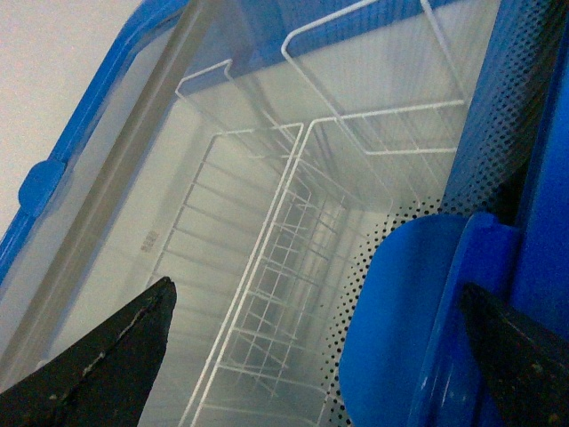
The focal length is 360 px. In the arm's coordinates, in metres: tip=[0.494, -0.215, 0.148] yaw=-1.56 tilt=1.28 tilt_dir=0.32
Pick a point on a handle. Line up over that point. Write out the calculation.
Handle: at (400, 320)
Going straight down, the gripper lands at: (370, 319)
Offset right in the picture ≈ 0.011 m
Offset up in the picture ≈ -0.003 m
Picture right, in the arm's axes = (cos(yaw), sin(yaw)) = (cos(-1.56), sin(-1.56)) = (0.011, -1.000)
Picture up, in the arm's axes = (-sin(yaw), cos(yaw)) = (1.000, 0.011)
Move = offset right × picture right + offset up × picture up = 0.011 × (0.011, -1.000) + (-0.003) × (1.000, 0.011) = (-0.003, -0.011) m
Target = tip + move = (0.494, -0.215) + (-0.003, -0.011) = (0.491, -0.226) m
Length of the move = √((-0.003)² + (-0.011)²) = 0.011 m
Lined up already (within 0.02 m)? 0.011 < 0.02, so yes
